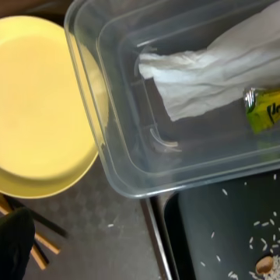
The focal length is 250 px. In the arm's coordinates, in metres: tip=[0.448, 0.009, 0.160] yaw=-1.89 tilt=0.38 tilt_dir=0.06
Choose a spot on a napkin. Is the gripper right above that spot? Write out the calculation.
Napkin: at (250, 53)
Going straight down, the gripper lands at: (170, 187)
Offset right in the image ≈ 0.061 m
Offset up in the image ≈ 0.100 m
Image right, in the arm's axes = (cos(yaw), sin(yaw)) = (cos(-1.89), sin(-1.89)) = (-0.314, -0.949)
Image up, in the arm's axes = (-sin(yaw), cos(yaw)) = (0.949, -0.314)
Move = offset right * image right + offset up * image up = 0.061 * (-0.314, -0.949) + 0.100 * (0.949, -0.314) = (0.076, -0.089) m
New position = tip + move = (0.448, 0.009) + (0.076, -0.089) = (0.524, -0.080) m
Length of the move = sqrt(0.076^2 + (-0.089)^2) = 0.117 m
Lined up (within 0.02 m)? 0.117 >= 0.02, so no
